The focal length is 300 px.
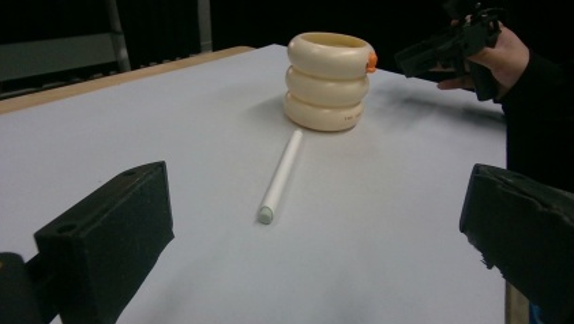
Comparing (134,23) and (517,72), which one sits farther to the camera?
(134,23)

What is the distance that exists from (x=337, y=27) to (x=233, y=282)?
117.0 centimetres

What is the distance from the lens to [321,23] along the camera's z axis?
1201mm

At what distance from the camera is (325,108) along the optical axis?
13.54 inches

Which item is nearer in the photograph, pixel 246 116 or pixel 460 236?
pixel 460 236

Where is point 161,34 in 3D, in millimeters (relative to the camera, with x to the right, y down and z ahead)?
(-953, -969, 2225)

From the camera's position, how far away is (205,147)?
31.4 cm

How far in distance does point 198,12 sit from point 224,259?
2.624 meters

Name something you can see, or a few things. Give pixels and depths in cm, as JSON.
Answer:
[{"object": "stick", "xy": [282, 168], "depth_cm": 27.5}]

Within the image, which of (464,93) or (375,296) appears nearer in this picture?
(375,296)

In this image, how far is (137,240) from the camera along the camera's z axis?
7.2 centimetres

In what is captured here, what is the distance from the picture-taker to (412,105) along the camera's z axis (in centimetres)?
46.6

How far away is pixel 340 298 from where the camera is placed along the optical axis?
182 millimetres

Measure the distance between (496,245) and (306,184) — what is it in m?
0.201

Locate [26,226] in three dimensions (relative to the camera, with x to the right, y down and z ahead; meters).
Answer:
(-0.185, 0.046, 0.207)

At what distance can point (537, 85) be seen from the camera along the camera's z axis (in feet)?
1.234

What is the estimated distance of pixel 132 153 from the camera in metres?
0.295

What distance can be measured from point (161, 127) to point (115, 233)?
30.2 centimetres
